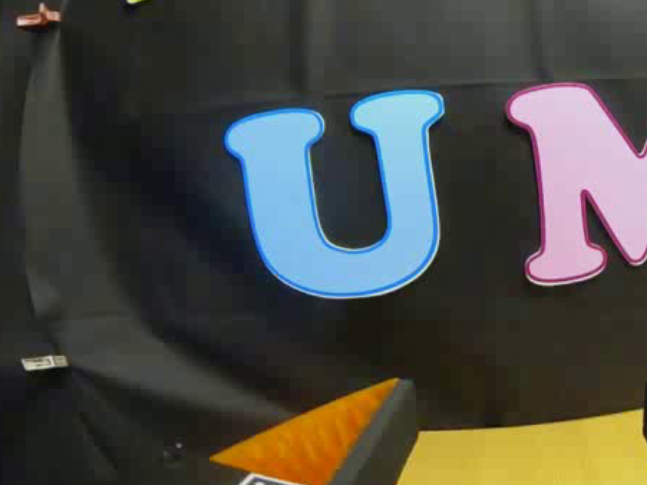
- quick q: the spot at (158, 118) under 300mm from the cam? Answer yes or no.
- No.
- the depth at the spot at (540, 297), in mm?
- 587mm.
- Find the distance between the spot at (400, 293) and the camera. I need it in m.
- 0.652m.
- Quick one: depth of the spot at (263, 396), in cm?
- 76.0cm.
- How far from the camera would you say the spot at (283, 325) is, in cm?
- 71.9cm.
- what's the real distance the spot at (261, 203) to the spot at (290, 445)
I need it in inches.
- 23.3in.
